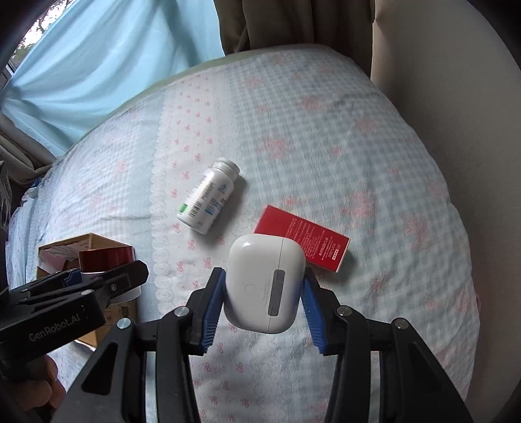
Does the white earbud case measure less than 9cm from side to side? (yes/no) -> Yes.
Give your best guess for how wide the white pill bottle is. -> 4.5cm.
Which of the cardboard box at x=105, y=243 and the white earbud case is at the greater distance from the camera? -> The cardboard box.
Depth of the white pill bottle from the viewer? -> 24.7cm.
